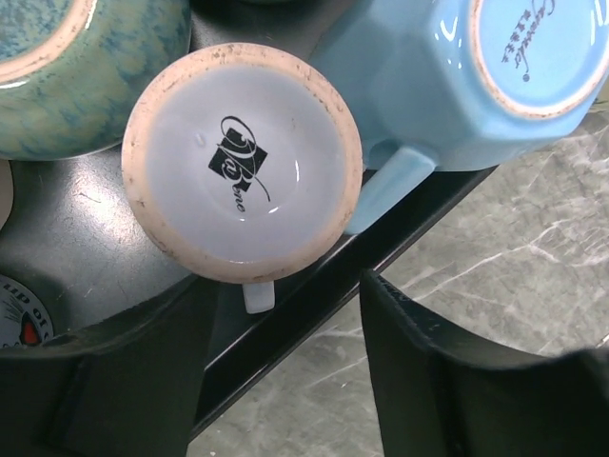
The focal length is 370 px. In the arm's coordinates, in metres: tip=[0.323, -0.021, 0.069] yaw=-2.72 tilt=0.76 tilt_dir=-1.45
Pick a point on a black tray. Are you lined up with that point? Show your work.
Black tray: at (77, 229)
Where the gripper would land if it went straight down: (264, 245)
Error right in the picture ≈ -0.093 m
Error up in the picture ≈ 0.011 m
Picture right, in the arm's axes = (cos(yaw), sin(yaw)) = (cos(-2.72), sin(-2.72)) = (-0.912, -0.409)
Picture up, in the arm's axes = (-sin(yaw), cos(yaw)) = (0.409, -0.912)
Move = error right × picture right + error up × picture up = -0.093 × (-0.912, -0.409) + 0.011 × (0.409, -0.912) = (0.089, 0.028) m
New position = tip + move = (0.323, -0.021) + (0.089, 0.028) = (0.412, 0.007) m
Distance to move = √(0.089² + 0.028²) = 0.093 m
Lined up (within 0.02 m)? 0.093 ≥ 0.02, so no
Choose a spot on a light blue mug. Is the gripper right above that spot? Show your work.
Light blue mug: at (428, 86)
Where the gripper would land if it went straight down: (264, 245)
Error right in the picture ≈ 0.029 m
Error up in the picture ≈ 0.066 m
Picture right, in the arm's axes = (cos(yaw), sin(yaw)) = (cos(-2.72), sin(-2.72)) = (-0.912, -0.409)
Picture up, in the arm's axes = (-sin(yaw), cos(yaw)) = (0.409, -0.912)
Move = error right × picture right + error up × picture up = 0.029 × (-0.912, -0.409) + 0.066 × (0.409, -0.912) = (0.001, -0.072) m
New position = tip + move = (0.323, -0.021) + (0.001, -0.072) = (0.324, -0.093) m
Distance to move = √(0.001² + (-0.072)²) = 0.072 m
Lined up (within 0.02 m)? 0.072 ≥ 0.02, so no
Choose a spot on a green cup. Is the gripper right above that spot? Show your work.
Green cup: at (67, 67)
Where the gripper would land if it went straight down: (264, 245)
Error right in the picture ≈ -0.066 m
Error up in the picture ≈ 0.068 m
Picture right, in the arm's axes = (cos(yaw), sin(yaw)) = (cos(-2.72), sin(-2.72)) = (-0.912, -0.409)
Picture up, in the arm's axes = (-sin(yaw), cos(yaw)) = (0.409, -0.912)
Move = error right × picture right + error up × picture up = -0.066 × (-0.912, -0.409) + 0.068 × (0.409, -0.912) = (0.088, -0.035) m
New position = tip + move = (0.323, -0.021) + (0.088, -0.035) = (0.411, -0.056) m
Distance to move = √(0.088² + (-0.035)²) = 0.095 m
Lined up (within 0.02 m)? 0.095 ≥ 0.02, so no
